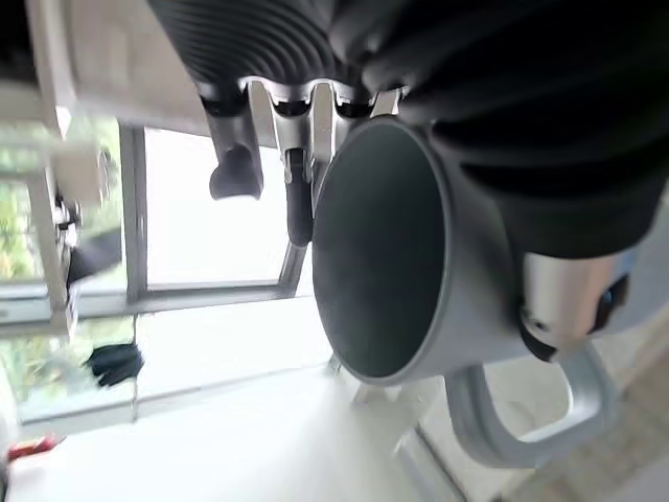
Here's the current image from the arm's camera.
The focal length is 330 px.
- camera depth of the point at x=594, y=396: 111 millimeters
- the point at x=266, y=25 or the point at x=355, y=368 nearer camera: The point at x=266, y=25
- camera-to-point at x=237, y=74 distance: 104 millimeters
- the point at x=518, y=463 depth: 109 millimeters
- the point at x=473, y=162 vs the point at x=487, y=345 farther: The point at x=487, y=345
- distance between the point at x=518, y=463 and the point at x=487, y=345: 51 millimeters
- measured distance the point at x=266, y=25 to the point at x=473, y=162: 67 millimeters
